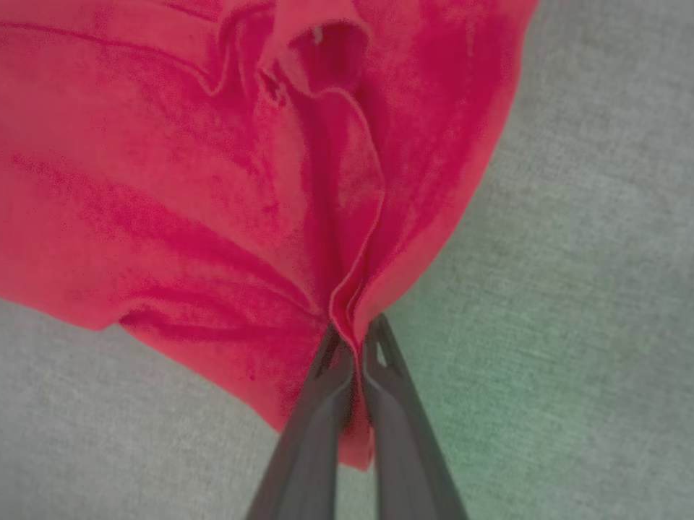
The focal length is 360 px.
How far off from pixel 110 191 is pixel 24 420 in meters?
0.107

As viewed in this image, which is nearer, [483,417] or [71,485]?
[483,417]

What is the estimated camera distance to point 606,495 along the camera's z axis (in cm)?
11.1

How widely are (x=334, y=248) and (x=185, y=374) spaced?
7.2 cm

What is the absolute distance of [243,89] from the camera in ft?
0.328

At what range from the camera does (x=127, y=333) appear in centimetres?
12.4

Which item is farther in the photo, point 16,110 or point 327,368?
point 16,110

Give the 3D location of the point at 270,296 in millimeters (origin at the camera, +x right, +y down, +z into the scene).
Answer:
(-22, 11, 105)

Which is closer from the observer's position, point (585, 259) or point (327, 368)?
point (327, 368)

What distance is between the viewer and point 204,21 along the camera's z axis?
0.321 ft

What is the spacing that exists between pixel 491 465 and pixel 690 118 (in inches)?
4.82

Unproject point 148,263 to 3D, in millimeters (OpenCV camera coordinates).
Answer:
(-60, 1, 109)

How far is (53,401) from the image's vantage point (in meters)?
0.134

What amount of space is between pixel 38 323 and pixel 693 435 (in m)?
0.226

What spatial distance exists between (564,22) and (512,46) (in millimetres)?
29

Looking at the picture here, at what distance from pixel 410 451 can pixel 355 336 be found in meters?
0.034

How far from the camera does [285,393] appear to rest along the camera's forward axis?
10.7 centimetres

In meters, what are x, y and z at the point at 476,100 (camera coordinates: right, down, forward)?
(0.034, -0.042, 0.092)

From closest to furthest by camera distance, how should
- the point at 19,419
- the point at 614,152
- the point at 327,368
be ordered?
the point at 327,368 → the point at 614,152 → the point at 19,419

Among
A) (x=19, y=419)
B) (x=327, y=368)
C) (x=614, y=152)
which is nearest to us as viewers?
(x=327, y=368)

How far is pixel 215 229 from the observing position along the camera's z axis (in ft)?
0.346

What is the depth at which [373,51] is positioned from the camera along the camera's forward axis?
3.67 inches

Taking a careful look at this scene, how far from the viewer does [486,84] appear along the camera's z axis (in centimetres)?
9.0
